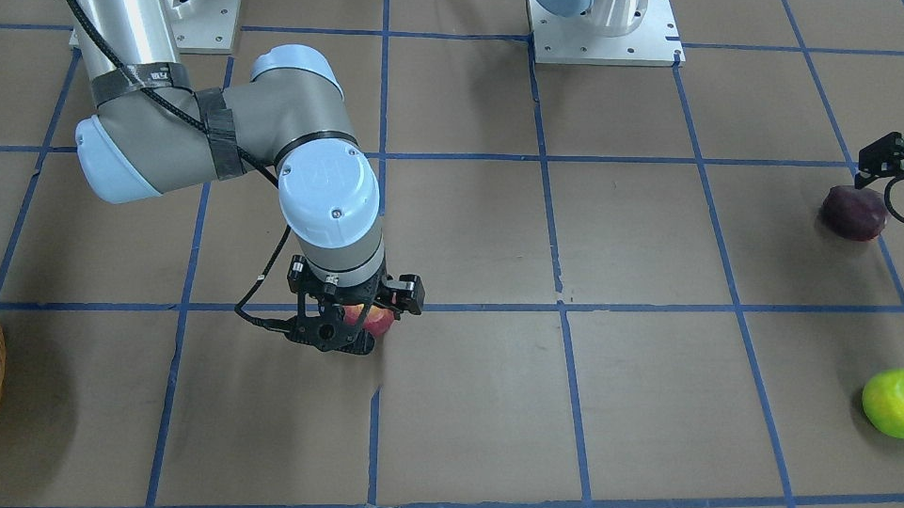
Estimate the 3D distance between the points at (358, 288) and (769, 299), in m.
0.584
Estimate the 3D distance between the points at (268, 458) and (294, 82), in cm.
44.5
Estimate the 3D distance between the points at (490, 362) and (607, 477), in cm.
18.7
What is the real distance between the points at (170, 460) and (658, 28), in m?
0.970
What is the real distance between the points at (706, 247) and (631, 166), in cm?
16.0
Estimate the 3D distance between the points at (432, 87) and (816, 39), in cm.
68.0
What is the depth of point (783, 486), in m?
0.768
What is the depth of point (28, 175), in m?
0.924
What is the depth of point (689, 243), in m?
0.920
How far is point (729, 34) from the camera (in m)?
1.137
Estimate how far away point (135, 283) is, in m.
0.857
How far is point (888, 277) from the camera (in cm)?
90.4
